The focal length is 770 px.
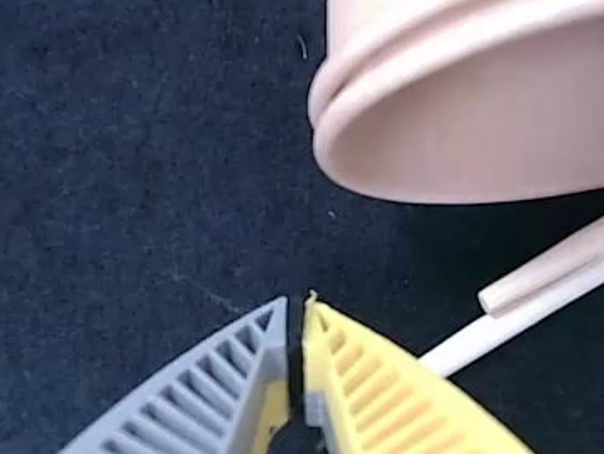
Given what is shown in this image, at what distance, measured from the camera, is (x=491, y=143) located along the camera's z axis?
0.124 meters

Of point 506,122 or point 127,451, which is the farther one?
point 506,122

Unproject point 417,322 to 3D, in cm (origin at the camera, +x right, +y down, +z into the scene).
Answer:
(2.1, 1.7, 14.0)

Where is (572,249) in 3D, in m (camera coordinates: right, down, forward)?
(0.049, 0.004, 0.138)

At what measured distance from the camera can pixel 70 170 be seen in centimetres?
14.5

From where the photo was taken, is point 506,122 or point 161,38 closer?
point 506,122

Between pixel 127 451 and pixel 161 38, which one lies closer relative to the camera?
pixel 127 451

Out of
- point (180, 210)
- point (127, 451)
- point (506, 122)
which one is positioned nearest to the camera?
point (127, 451)

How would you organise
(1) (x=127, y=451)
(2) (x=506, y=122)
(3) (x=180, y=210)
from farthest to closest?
(3) (x=180, y=210), (2) (x=506, y=122), (1) (x=127, y=451)

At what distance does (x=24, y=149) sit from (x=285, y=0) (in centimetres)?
5.6

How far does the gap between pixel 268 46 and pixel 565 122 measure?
0.185 feet

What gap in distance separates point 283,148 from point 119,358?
0.159 feet

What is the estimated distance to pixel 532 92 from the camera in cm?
12.3

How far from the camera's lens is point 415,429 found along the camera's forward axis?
0.101 m

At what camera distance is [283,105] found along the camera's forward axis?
0.473 ft

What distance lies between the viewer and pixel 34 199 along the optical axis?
14.5 centimetres

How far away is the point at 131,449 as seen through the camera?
0.320 feet

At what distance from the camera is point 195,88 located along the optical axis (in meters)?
0.145

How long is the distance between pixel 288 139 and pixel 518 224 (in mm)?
46

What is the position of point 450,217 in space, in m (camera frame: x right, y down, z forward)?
(0.028, -0.002, 0.141)

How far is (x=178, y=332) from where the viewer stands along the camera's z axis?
14.2cm

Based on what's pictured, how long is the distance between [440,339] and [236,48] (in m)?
0.066

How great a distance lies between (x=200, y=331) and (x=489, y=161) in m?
0.060
